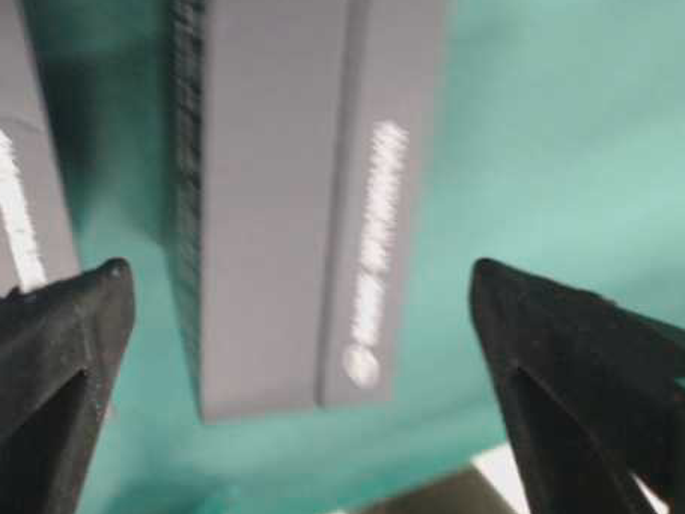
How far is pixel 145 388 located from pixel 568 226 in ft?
0.55

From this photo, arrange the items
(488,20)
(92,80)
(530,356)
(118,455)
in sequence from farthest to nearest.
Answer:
(118,455) → (488,20) → (92,80) → (530,356)

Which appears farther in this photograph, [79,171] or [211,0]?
[79,171]

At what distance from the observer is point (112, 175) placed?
11.65 inches

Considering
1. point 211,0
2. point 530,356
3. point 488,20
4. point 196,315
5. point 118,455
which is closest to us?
point 530,356

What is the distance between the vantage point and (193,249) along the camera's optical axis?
0.755ft

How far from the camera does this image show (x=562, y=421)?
0.458ft

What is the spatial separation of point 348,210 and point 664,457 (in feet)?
0.45

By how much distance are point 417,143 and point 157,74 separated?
0.10m

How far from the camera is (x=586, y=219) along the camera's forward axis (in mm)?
368

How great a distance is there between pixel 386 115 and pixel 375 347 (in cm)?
6.5

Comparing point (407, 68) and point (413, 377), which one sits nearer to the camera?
point (407, 68)

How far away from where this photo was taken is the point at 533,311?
135mm

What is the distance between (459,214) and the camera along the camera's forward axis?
34.8 centimetres

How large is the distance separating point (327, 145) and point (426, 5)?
0.121ft

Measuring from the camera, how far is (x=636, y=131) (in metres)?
0.35

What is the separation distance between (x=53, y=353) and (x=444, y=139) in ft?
0.72

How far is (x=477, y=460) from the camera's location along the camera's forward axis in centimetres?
41.8

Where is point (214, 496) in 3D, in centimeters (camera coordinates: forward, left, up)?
(37.9, 5.1, -9.5)

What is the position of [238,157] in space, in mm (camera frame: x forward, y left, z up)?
(208, 23, 22)

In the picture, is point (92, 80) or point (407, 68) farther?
point (92, 80)

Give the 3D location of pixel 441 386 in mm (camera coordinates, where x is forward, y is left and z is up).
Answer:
(392, -40, -53)

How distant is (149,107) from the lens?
0.29 metres
